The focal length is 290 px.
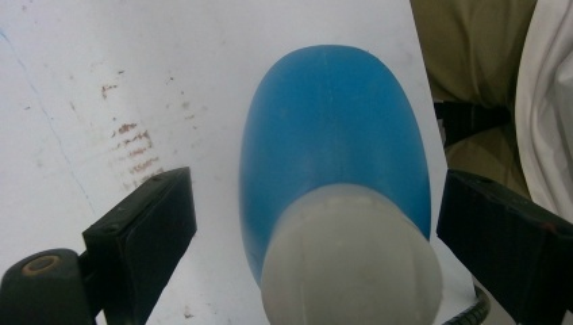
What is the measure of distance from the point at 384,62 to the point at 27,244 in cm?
35.9

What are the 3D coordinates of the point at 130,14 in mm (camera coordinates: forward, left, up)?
(231, 124, 118)

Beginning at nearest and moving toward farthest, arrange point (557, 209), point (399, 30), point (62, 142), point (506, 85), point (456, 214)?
point (456, 214), point (399, 30), point (62, 142), point (557, 209), point (506, 85)

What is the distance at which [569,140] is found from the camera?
0.989 ft

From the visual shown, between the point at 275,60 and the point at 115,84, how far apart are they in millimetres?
134

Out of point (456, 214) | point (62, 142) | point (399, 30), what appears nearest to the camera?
point (456, 214)

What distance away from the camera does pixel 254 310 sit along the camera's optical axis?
27.7 centimetres

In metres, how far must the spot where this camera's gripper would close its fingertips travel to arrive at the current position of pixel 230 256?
0.184

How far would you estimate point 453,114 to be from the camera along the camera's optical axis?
0.446 m

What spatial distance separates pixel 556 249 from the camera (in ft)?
0.199

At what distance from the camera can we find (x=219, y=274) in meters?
0.271

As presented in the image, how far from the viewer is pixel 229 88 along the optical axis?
239 millimetres

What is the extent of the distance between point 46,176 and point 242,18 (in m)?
0.222

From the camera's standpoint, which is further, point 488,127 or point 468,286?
point 488,127

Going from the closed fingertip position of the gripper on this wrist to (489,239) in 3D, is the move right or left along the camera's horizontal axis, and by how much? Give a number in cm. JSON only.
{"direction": "right", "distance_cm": 4.3}

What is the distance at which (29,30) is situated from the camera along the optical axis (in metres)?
0.237

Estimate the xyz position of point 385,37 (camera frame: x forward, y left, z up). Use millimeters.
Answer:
(228, -79, 98)

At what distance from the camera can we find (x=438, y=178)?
0.815 feet

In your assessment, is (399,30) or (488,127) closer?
(399,30)

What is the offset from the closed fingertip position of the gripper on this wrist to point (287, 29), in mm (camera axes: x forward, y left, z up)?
(117, 9, 111)

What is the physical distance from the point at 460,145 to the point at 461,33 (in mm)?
160

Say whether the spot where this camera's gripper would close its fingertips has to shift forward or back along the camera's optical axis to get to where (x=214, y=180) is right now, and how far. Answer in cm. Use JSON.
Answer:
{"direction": "forward", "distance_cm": 14.1}

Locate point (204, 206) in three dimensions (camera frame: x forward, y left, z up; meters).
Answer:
(0.258, 0.071, -0.039)

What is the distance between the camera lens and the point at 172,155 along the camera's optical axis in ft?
0.822

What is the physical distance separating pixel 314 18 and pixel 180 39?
108 millimetres

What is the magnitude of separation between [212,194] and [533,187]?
0.359m

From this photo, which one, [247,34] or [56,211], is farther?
[56,211]
